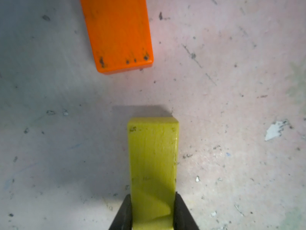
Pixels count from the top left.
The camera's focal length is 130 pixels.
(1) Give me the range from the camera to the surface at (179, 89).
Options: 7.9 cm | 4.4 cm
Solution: 7.9 cm
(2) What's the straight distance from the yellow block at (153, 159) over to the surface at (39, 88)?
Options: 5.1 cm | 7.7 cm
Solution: 7.7 cm
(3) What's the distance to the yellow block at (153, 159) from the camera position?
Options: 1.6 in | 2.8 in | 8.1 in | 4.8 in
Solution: 2.8 in
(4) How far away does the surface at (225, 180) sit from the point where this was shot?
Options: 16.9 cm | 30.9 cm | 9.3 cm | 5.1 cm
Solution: 9.3 cm
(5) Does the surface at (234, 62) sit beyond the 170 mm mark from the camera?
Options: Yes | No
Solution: No
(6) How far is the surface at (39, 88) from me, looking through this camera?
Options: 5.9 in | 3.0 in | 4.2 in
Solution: 3.0 in
